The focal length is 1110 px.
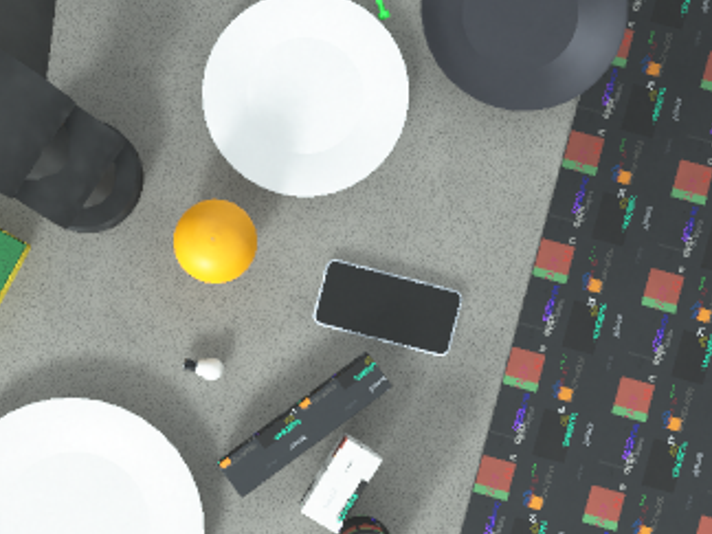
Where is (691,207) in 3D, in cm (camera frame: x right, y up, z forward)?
(56.8, 10.0, 194.6)

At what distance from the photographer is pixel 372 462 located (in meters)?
1.08

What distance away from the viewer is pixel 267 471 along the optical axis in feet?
3.56

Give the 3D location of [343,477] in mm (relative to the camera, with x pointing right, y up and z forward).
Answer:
(-12, -206, 1078)

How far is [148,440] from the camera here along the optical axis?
3.611 feet

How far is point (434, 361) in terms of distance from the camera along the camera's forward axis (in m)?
1.14

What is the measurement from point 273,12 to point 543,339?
970 millimetres

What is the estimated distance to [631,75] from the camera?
6.383 feet

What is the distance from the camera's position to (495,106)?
1130 millimetres

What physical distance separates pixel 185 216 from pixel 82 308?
155 mm

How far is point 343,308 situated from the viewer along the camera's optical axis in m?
1.13

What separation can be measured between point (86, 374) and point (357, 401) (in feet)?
0.92

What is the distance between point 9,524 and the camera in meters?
1.10
